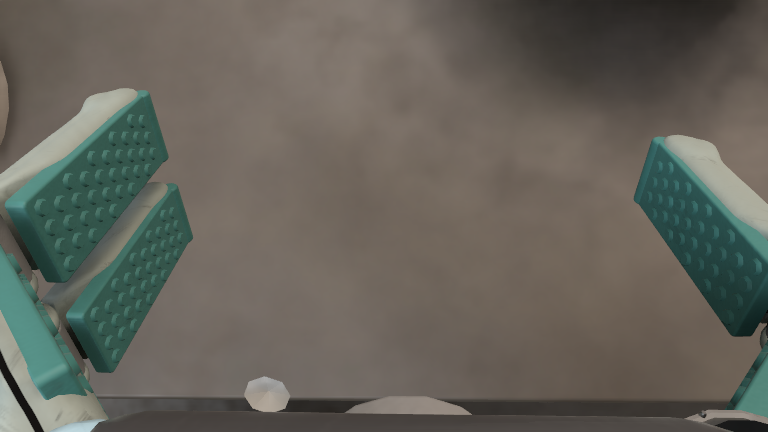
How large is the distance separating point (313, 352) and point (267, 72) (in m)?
0.116

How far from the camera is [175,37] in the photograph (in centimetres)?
22.0

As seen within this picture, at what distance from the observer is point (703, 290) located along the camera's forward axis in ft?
0.341

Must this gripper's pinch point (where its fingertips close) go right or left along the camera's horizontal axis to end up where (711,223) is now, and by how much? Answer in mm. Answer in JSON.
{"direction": "right", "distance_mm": 60}

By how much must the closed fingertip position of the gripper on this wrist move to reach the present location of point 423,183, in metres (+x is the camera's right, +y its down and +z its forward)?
(0.010, -0.001, 0.071)

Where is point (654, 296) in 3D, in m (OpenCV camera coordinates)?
(0.101, 0.030, 0.190)

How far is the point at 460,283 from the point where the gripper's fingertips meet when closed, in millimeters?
76

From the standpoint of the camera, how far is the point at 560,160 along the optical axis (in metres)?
0.203

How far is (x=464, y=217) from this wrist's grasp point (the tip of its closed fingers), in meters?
0.073

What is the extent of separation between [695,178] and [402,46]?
5.40 inches

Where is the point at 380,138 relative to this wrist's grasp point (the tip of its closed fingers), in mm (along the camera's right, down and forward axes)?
(-7, -19, 75)

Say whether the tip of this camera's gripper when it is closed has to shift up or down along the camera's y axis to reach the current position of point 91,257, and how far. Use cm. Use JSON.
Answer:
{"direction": "down", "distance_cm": 2.1}

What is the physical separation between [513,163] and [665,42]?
83mm

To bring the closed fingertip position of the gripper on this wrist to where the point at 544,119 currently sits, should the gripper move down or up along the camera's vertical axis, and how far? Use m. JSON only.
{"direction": "up", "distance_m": 0.027}

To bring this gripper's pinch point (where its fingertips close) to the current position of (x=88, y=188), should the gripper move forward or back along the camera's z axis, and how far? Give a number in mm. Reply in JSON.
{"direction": "back", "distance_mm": 33}

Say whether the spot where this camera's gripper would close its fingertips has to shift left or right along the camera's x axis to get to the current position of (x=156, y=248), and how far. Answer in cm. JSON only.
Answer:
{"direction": "left", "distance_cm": 6.1}

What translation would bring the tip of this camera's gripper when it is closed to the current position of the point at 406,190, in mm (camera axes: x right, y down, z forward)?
(4, 2, 70)

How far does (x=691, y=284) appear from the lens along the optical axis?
0.191 m

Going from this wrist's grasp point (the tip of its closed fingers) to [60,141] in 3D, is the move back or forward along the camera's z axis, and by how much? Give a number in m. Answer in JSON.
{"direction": "back", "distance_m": 0.034}

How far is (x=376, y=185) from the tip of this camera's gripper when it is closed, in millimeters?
71
